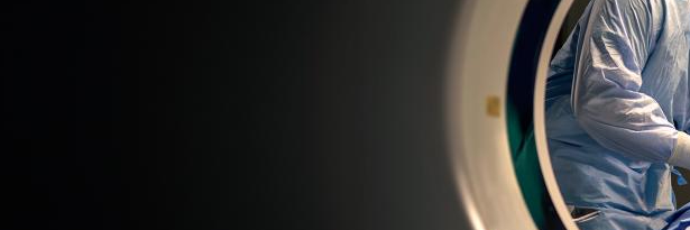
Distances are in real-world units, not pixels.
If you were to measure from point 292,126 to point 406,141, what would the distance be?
0.07 meters

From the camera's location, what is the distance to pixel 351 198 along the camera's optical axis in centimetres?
55

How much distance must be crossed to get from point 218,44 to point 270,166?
8cm

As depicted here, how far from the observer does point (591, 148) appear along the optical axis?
1665 millimetres

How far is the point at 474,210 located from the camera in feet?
1.84

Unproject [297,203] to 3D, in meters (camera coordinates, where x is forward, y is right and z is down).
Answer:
(0.55, -0.03, 0.05)

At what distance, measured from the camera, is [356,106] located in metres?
0.54

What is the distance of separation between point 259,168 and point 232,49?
0.24ft

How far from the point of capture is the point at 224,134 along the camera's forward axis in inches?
21.9

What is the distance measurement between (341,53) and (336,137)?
0.05 meters

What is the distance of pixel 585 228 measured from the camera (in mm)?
1632

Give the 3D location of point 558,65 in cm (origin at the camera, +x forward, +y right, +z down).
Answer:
(179, 44, -10)

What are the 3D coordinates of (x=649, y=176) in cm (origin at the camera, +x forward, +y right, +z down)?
(172, 62, 13)

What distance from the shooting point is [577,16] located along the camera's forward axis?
396cm

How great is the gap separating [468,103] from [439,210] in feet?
0.23

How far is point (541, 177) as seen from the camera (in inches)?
38.4

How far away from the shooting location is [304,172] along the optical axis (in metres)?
0.55

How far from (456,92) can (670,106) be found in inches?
54.1
